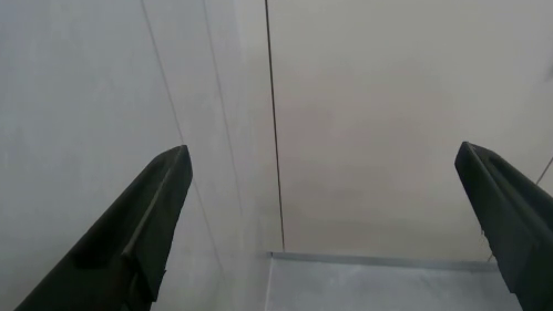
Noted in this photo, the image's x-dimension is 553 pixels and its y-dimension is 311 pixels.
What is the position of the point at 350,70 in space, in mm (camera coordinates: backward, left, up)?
(-432, -89, 101)

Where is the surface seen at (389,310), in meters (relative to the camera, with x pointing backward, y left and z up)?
(-0.704, -0.228, -0.312)

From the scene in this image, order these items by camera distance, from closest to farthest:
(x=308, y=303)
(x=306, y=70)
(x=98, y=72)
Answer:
1. (x=98, y=72)
2. (x=306, y=70)
3. (x=308, y=303)

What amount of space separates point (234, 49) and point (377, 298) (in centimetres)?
57.1

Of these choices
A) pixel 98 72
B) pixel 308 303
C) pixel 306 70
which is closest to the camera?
pixel 98 72

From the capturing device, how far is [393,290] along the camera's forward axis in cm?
72.9

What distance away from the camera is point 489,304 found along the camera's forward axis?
70.3 cm

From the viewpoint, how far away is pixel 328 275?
2.482 feet

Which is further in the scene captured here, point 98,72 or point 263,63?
point 263,63

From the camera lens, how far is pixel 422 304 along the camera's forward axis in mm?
708

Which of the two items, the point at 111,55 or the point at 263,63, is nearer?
the point at 111,55

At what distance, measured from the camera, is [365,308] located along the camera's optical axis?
0.709 meters

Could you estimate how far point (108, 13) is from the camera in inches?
6.70

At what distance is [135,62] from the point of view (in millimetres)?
194

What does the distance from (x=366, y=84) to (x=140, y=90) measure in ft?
1.003

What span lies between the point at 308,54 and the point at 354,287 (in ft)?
1.686

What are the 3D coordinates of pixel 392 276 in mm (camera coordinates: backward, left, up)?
(-749, -248, -257)

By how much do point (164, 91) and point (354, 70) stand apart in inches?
10.43

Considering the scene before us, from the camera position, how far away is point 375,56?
1.360 ft

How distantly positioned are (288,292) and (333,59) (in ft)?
1.647

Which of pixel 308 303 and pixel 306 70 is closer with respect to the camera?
pixel 306 70

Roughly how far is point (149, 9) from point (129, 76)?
46mm

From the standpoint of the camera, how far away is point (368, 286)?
73.7 centimetres
